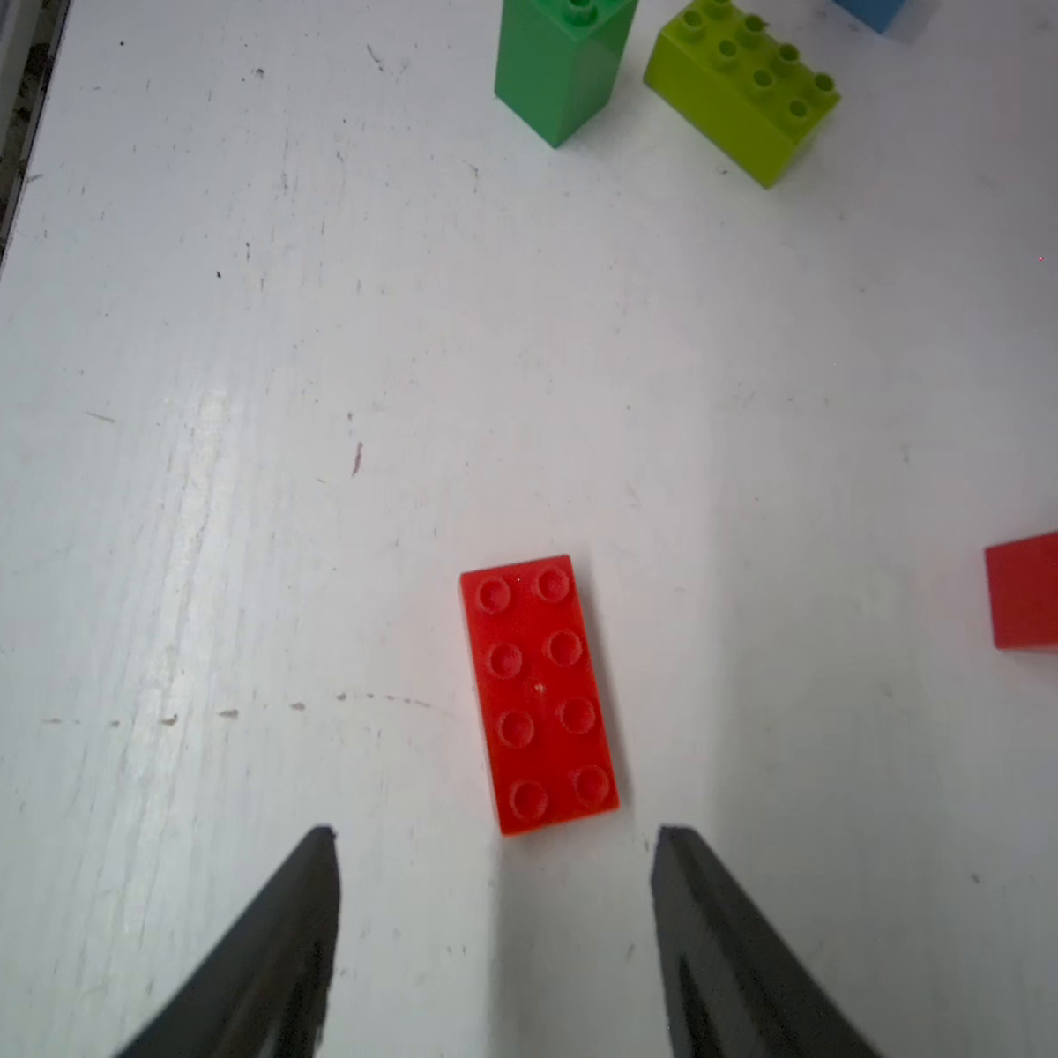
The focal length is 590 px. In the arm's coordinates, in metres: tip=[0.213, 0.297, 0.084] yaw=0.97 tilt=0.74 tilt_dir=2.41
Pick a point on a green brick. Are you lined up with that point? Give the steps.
Green brick: at (563, 38)
Going straight down, the gripper lands at: (459, 793)
Offset right in the image ≈ 0.024 m
Offset up in the image ≈ 0.212 m
Image right, in the arm's axes = (cos(yaw), sin(yaw)) = (cos(0.97), sin(0.97)) = (0.565, 0.825)
Image up, in the arm's axes = (-sin(yaw), cos(yaw)) = (-0.825, 0.565)
Move = offset right · image right + offset up · image up = 0.024 · (0.565, 0.825) + 0.212 · (-0.825, 0.565) = (-0.161, 0.140) m
Target = tip + move = (0.213, 0.297) + (-0.161, 0.140) = (0.052, 0.437) m
Length of the move = √((-0.161)² + 0.140²) = 0.213 m
Lined up (within 0.02 m)? 0.213 ≥ 0.02, so no
